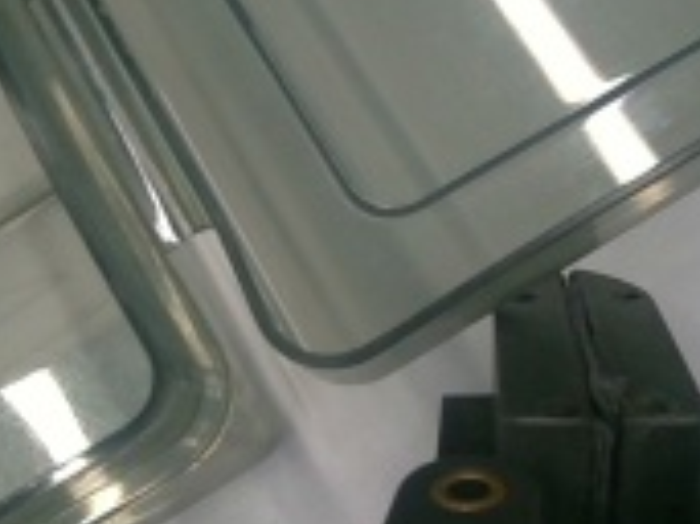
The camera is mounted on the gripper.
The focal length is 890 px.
From the camera's point of view, is the spot at column 79, row 423 more than 0.18 m away? Reply YES or NO.
=> NO.
What's the distance between the spot at column 251, row 325 and the spot at column 26, row 309? No need to be exact.
=> ~0.03 m.
please estimate depth for the spot at column 190, row 497
No need to be exact.
=> ~0.12 m.
how far is it the spot at column 88, row 71 to the spot at column 47, row 264
No need to be exact.
=> ~0.04 m.
Relative to the camera, is the spot at column 251, row 325 nearer than the spot at column 88, row 71? Reply YES or NO.
=> NO.
Let me know whether the spot at column 26, row 309 is farther from the camera than 0.2 m. Reply YES or NO.
=> NO.
How far is the spot at column 47, row 264 from me, looking through this camera? No need to be exact.
=> ~0.13 m.
What's the distance to the spot at column 284, row 374 from the camera position? No need to be exact.
=> ~0.12 m.
